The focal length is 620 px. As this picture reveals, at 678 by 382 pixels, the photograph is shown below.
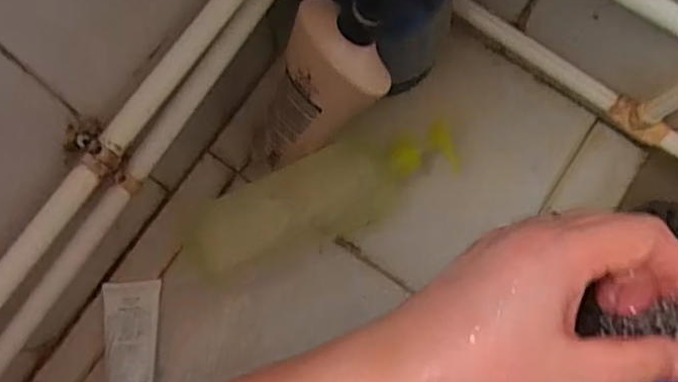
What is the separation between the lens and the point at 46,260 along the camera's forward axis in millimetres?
451

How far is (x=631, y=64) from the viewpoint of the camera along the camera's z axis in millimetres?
598

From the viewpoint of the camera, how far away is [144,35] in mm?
476

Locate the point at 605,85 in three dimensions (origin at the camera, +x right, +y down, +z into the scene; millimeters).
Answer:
(266, -105, 624)

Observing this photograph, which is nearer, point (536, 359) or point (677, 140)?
point (536, 359)

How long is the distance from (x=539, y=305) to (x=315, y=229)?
36.8 centimetres

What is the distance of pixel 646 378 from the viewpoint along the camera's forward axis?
248 mm

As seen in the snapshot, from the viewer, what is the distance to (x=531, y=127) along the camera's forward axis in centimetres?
71.3

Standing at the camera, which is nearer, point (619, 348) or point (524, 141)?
point (619, 348)

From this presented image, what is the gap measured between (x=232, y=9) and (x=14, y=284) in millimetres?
258

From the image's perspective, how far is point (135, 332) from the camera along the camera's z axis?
2.094 ft

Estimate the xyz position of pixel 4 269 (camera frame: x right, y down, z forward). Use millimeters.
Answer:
(-230, 54, 427)

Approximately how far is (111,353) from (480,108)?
473mm

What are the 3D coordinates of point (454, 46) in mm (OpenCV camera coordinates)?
(134, -167, 724)

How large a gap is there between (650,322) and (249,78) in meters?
0.50

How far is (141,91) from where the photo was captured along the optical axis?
452 mm

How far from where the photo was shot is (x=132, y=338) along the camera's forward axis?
2.087ft

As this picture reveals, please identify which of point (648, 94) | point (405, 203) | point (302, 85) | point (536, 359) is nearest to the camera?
point (536, 359)

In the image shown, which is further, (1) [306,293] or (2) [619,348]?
(1) [306,293]

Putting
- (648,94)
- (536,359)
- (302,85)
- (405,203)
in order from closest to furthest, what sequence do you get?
(536,359)
(302,85)
(648,94)
(405,203)

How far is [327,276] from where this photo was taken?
703 millimetres

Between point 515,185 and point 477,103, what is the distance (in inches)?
4.00

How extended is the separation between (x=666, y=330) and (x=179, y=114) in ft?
1.27
